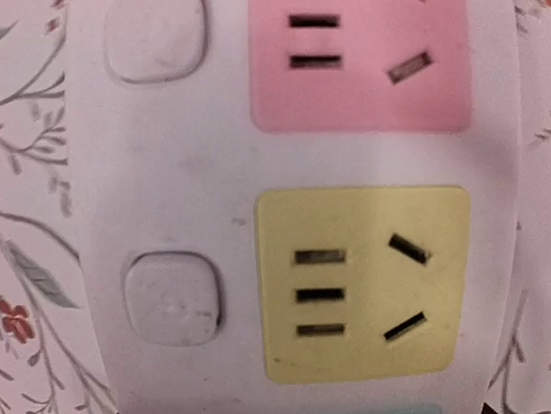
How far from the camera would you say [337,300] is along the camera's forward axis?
0.056 m

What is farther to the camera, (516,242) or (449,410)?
(516,242)

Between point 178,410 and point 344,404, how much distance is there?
0.103ft

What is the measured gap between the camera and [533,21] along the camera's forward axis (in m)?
0.071

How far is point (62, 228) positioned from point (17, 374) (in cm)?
6.2

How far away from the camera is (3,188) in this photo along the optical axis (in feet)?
0.283

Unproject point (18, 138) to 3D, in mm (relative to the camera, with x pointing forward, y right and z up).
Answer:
(83, -70, 19)

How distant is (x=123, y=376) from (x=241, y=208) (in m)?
0.041

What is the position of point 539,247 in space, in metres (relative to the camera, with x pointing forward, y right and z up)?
(0.082, 0.071, -0.010)

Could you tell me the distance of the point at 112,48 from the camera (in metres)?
0.052

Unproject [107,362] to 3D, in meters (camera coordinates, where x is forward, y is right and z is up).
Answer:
(0.061, -0.032, -0.029)

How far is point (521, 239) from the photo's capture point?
8.2 cm

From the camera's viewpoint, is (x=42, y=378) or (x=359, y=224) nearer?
(x=359, y=224)

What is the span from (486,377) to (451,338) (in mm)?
15

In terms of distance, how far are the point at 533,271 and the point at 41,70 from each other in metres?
0.142

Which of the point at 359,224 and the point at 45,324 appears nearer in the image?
the point at 359,224

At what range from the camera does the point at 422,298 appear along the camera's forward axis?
55 millimetres

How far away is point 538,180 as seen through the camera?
7.9 cm

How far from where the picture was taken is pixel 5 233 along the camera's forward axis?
0.089 meters

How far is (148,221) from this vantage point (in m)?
0.055

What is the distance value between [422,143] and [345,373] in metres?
0.040
